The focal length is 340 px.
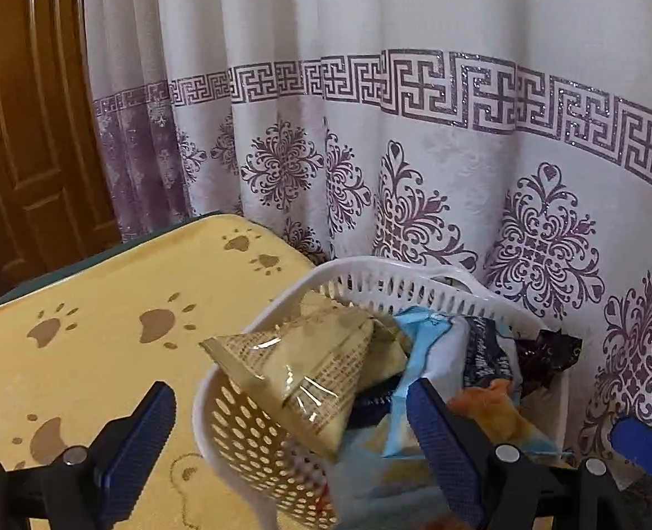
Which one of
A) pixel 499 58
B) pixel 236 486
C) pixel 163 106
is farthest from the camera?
pixel 163 106

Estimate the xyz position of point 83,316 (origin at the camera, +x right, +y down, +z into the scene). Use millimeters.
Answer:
(-240, 48, 277)

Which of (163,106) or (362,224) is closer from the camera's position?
(362,224)

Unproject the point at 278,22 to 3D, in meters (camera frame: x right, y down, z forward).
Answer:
(-0.050, -0.307, 0.351)

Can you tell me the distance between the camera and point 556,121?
7.87 inches

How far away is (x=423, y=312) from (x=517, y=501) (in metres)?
0.12

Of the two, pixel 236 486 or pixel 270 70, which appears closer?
pixel 236 486

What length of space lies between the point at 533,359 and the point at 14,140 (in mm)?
1346

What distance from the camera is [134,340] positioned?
10.14 inches

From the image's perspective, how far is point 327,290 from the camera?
22.0 centimetres

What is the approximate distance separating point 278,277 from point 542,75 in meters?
0.30

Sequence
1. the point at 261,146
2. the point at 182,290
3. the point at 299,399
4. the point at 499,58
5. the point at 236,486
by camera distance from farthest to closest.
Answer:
the point at 261,146 → the point at 182,290 → the point at 499,58 → the point at 299,399 → the point at 236,486

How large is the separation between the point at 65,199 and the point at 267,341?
1.21 m

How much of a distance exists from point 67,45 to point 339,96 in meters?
1.09

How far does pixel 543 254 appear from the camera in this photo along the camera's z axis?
0.829 feet

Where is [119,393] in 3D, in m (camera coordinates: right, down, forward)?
(-0.154, 0.096, 0.211)

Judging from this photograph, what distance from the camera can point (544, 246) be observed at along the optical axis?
249mm

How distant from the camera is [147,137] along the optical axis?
72.6cm

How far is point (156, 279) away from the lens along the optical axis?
33.1 centimetres

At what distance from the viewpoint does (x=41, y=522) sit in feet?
0.36

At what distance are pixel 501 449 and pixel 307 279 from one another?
0.15 metres

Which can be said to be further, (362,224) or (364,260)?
(362,224)

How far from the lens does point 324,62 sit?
1.047ft
